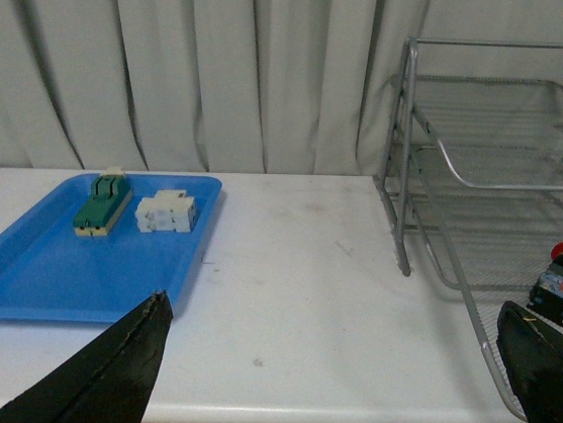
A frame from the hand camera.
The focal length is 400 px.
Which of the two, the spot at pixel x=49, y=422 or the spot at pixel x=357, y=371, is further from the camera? the spot at pixel x=357, y=371
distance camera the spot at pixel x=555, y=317 Looks like 13.4 in.
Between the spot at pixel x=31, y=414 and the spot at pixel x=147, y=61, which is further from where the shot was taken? My answer is the spot at pixel x=147, y=61.
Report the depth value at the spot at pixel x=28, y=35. Close to 25.0 in.
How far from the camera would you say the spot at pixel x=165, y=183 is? Its depth is about 27.4 in.
